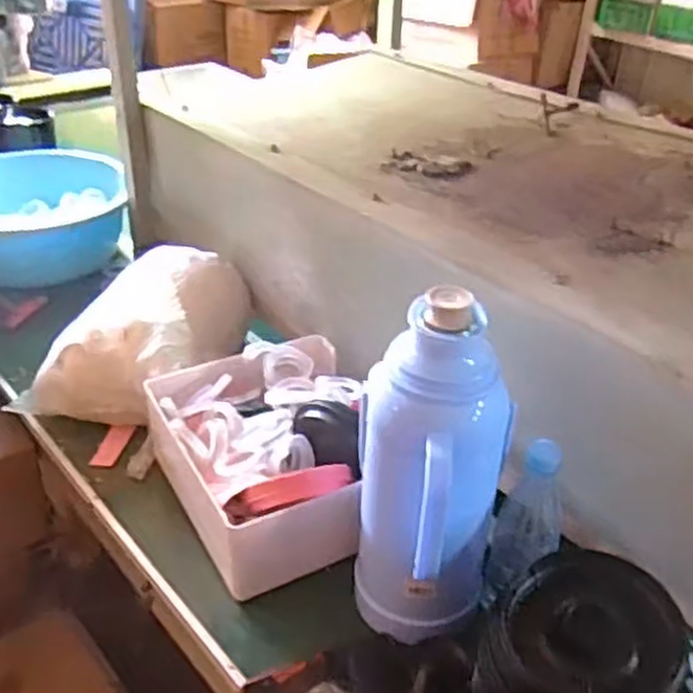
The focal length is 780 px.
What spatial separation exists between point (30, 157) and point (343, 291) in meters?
0.827

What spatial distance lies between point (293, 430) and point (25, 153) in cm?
95.0

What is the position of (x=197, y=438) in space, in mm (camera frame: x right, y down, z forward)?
(-172, 106, 892)

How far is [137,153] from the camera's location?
4.412 feet

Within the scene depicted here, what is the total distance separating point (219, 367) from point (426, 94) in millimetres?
668

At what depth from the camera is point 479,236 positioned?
2.927 ft

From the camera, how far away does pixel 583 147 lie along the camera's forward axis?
3.740 ft

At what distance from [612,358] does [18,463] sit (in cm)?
95.7

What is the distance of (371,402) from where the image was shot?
2.311 feet

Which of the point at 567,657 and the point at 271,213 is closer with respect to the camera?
the point at 567,657

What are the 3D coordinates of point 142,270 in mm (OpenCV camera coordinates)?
(-304, -113, 1169)

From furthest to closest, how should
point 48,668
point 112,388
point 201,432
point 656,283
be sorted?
point 48,668 > point 112,388 > point 201,432 > point 656,283

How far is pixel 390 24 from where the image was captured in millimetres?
1625

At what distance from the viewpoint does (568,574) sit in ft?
2.123

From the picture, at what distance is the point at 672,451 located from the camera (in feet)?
2.330

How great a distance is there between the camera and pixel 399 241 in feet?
2.985

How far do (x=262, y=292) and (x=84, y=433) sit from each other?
1.152ft

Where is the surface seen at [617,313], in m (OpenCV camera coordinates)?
(0.263, -0.032, 0.754)

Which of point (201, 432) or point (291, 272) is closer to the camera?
point (201, 432)

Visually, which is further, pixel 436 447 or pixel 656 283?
pixel 656 283

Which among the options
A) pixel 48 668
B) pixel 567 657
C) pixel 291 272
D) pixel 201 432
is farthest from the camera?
pixel 48 668

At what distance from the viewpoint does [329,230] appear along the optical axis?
100.7 cm

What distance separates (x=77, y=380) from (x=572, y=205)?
0.673 m
